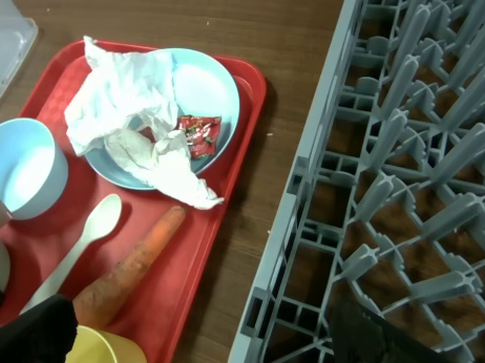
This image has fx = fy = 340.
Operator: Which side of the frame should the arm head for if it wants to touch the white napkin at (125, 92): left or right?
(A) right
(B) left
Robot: B
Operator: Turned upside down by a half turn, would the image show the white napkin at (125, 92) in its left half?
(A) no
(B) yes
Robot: A
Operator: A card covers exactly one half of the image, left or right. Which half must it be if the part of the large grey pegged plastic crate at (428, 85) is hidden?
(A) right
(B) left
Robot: A
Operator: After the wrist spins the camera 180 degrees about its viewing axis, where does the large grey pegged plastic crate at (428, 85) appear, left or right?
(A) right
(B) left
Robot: B
